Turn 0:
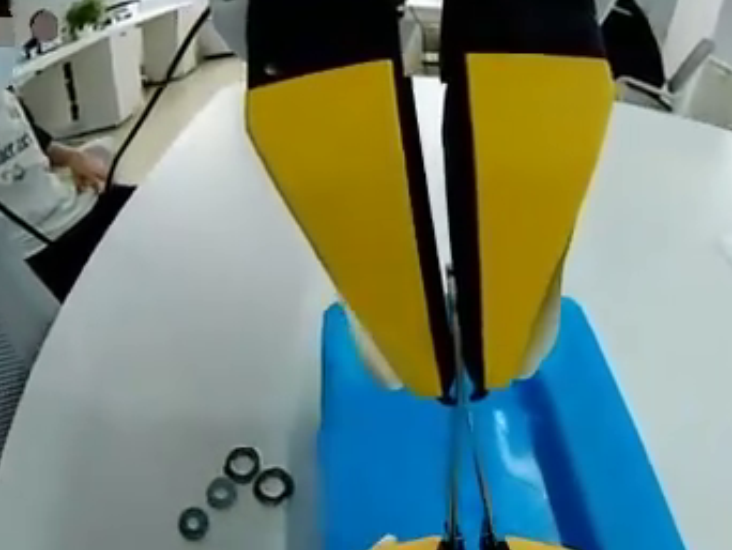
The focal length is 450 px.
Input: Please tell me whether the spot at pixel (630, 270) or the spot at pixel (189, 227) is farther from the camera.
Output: The spot at pixel (189, 227)
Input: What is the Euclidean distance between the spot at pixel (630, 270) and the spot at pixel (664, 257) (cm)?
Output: Approximately 5.0 cm
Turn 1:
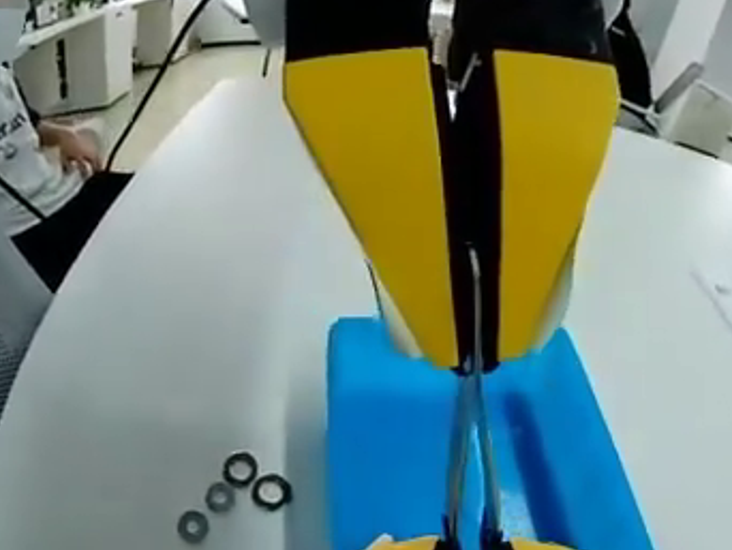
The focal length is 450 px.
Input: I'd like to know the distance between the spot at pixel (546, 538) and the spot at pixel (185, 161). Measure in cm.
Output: Approximately 46.3 cm
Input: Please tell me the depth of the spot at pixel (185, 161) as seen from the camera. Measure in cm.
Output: Approximately 44.9 cm
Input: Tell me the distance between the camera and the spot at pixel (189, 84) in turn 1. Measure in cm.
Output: Approximately 302.9 cm
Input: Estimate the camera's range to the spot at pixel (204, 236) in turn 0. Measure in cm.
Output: Approximately 34.6 cm
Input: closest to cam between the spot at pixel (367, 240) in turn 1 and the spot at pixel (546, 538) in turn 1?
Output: The spot at pixel (367, 240) in turn 1
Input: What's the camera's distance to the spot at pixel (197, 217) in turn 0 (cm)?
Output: Approximately 37.0 cm
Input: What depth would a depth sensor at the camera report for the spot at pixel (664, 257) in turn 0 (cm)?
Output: Approximately 32.0 cm
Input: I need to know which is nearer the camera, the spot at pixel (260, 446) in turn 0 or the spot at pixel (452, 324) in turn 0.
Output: The spot at pixel (452, 324) in turn 0
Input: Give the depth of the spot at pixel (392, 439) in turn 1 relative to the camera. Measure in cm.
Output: Approximately 21.8 cm
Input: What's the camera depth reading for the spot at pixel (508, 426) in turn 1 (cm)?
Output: Approximately 22.6 cm
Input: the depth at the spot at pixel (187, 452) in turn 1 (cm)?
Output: Approximately 20.7 cm
